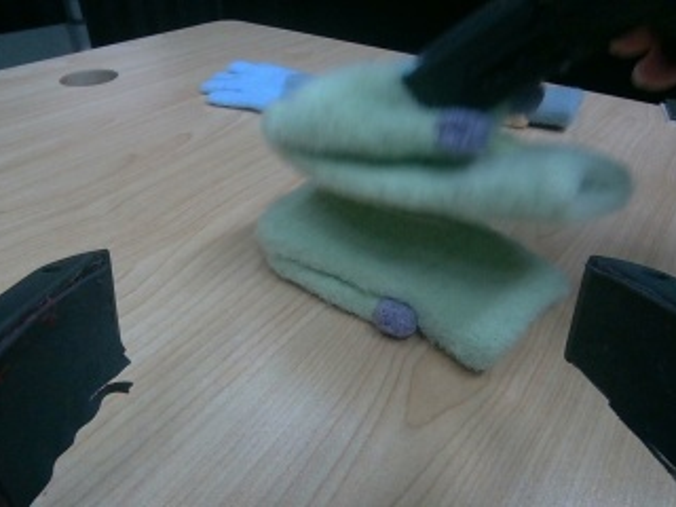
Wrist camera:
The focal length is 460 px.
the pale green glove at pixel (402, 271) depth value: 17.3 centimeters
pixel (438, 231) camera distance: 19.1 centimeters
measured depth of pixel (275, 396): 14.8 centimeters
